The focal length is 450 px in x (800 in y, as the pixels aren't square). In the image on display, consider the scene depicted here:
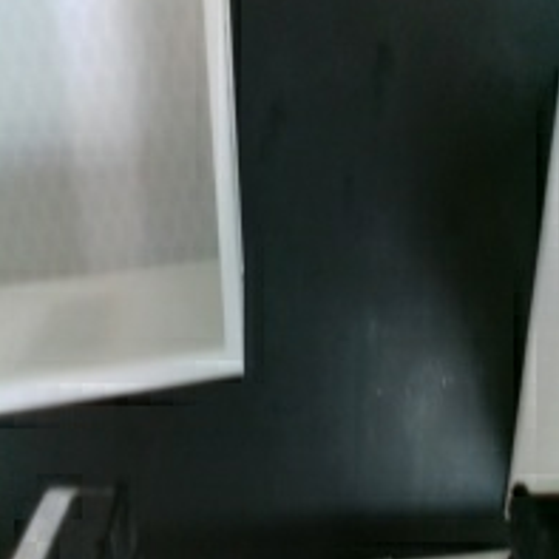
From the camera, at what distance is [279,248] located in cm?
17.6

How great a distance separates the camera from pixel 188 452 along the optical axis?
0.192 meters

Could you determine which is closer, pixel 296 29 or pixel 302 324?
pixel 296 29

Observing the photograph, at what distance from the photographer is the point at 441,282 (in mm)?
183

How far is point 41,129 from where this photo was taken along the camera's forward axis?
162 mm

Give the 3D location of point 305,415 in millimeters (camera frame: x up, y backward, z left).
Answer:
(-33, -192, -11)

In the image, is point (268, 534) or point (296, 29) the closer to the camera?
point (296, 29)

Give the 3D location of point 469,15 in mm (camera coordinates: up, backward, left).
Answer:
(54, -162, -69)

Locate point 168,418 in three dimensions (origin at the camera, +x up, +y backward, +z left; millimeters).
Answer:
(-33, -188, 46)

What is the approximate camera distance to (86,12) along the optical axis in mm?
155

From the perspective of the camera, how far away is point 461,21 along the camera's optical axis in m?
0.162

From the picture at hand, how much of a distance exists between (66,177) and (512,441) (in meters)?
0.197

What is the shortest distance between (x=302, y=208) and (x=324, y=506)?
80 millimetres

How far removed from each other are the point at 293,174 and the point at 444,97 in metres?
0.059

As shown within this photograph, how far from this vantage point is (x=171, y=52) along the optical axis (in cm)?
15.9

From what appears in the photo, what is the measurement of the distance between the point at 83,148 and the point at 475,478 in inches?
7.21

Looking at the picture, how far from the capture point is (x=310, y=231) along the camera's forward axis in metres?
0.175

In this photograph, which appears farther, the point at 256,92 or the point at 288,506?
the point at 288,506

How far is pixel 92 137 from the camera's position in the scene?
0.536 ft

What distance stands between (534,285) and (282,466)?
0.379ft

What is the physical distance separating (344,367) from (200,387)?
61 mm
